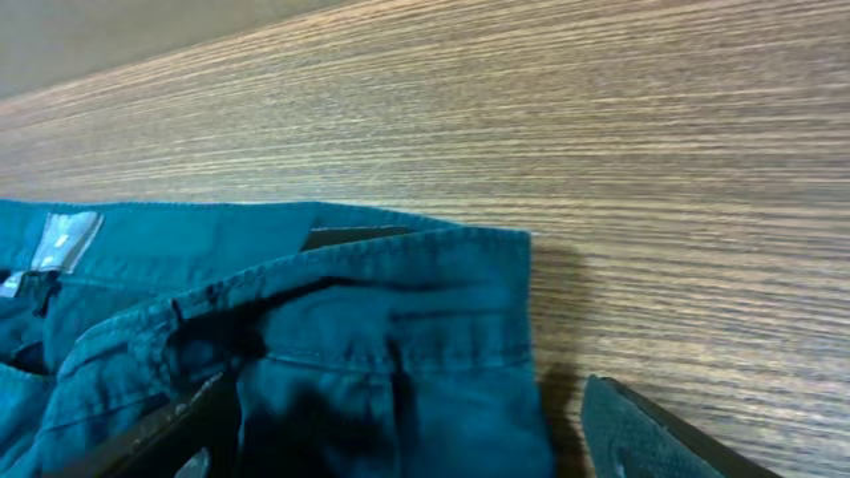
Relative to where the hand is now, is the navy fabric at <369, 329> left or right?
left
